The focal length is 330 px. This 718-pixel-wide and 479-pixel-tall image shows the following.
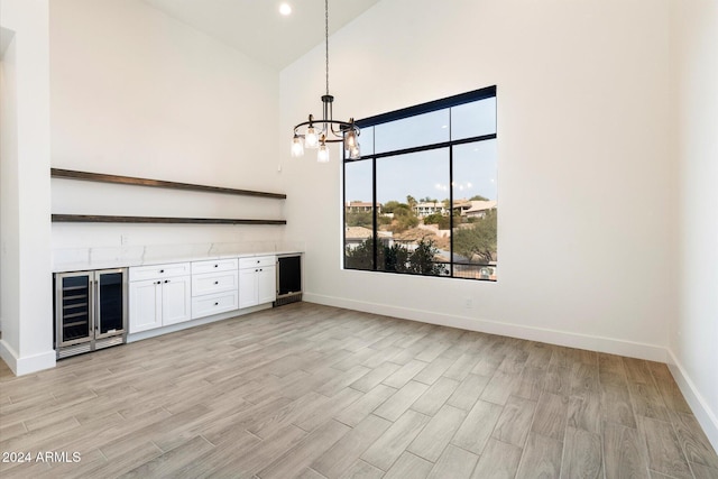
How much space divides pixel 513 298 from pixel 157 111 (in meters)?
5.40

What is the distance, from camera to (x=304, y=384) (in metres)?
2.81

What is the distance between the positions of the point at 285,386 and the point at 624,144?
3.96 m

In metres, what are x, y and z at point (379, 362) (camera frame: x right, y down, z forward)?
(0.21, 1.22, 3.25)

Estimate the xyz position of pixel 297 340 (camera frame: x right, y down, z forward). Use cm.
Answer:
(-73, 120, 392)

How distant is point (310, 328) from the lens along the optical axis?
14.4ft

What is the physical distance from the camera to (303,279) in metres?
6.07

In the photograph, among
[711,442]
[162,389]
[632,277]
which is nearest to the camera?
[711,442]

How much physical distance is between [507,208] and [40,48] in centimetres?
506

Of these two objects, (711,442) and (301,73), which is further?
(301,73)

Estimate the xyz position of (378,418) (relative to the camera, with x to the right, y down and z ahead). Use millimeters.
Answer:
(136, 1245, 2281)

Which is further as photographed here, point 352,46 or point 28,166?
point 352,46

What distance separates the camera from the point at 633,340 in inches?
130

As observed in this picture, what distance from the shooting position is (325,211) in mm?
5738

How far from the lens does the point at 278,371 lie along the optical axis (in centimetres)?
305

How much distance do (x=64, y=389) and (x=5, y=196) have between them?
213 centimetres

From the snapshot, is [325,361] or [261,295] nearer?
[325,361]

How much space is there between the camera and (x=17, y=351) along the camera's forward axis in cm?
304

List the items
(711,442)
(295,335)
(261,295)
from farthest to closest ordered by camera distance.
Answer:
(261,295) > (295,335) > (711,442)

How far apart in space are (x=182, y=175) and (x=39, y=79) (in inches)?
77.9

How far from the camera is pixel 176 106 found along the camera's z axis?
16.0 ft

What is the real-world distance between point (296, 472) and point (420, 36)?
5163 mm

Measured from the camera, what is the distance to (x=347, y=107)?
5.44 metres
